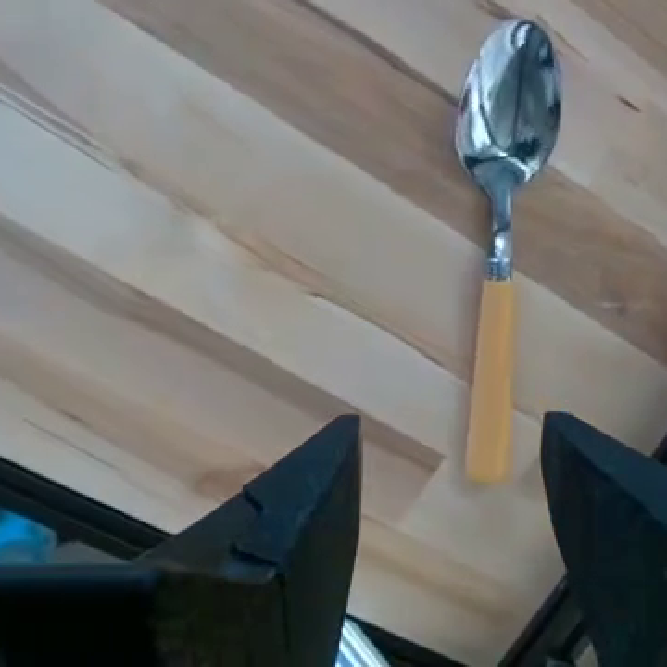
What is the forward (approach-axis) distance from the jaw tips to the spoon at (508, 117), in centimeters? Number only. 15.3
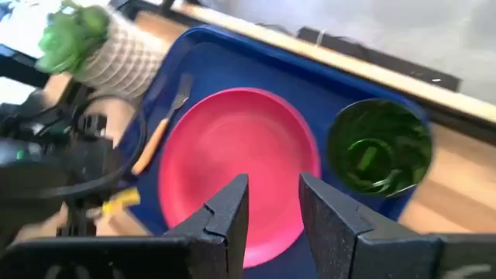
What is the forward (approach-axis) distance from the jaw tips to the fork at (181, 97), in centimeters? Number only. 36.6
